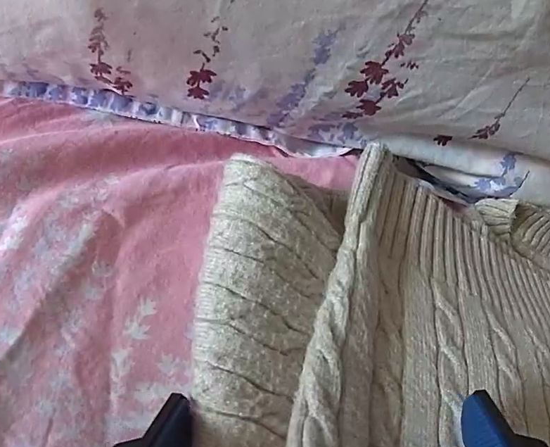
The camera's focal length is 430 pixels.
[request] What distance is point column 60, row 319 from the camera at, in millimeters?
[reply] 121
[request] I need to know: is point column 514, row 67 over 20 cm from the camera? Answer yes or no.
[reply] No
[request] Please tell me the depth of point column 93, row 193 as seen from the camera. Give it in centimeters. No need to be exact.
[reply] 15
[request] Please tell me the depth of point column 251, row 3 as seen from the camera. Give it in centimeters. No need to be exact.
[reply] 13
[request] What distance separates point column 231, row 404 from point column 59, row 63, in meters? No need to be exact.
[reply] 0.14
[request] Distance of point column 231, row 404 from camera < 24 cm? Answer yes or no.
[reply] Yes
